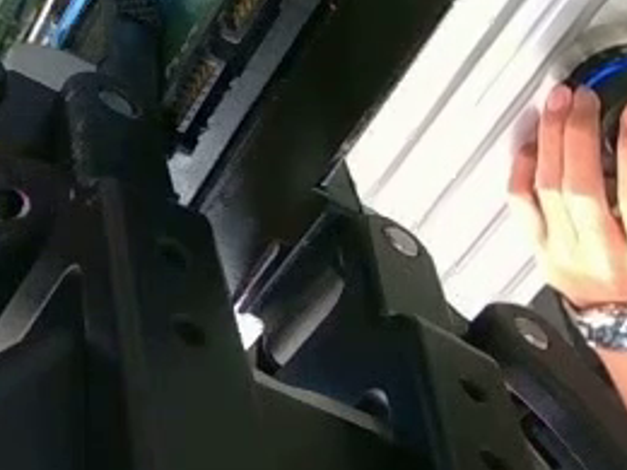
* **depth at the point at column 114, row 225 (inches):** 3.5
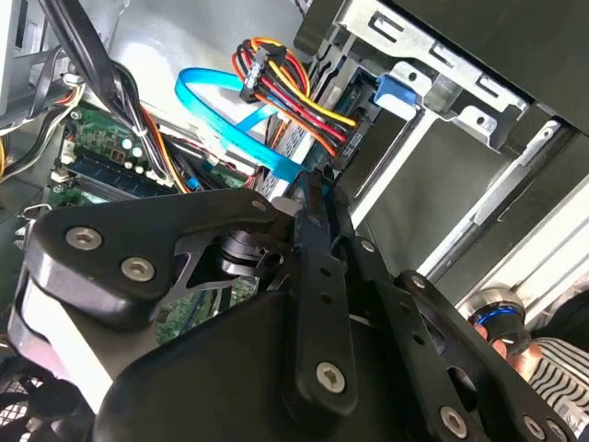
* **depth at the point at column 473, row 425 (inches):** 2.6
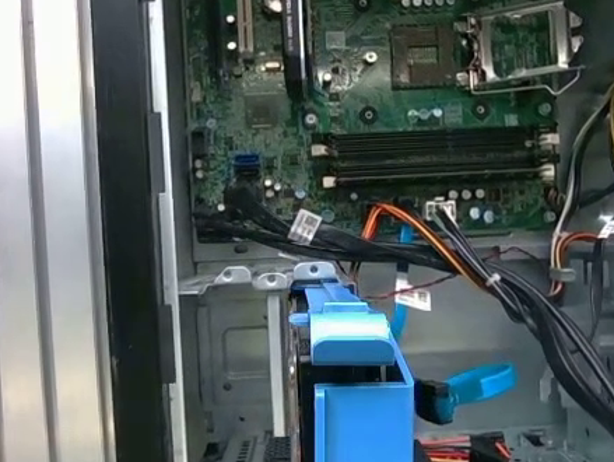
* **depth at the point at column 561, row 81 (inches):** 14.0
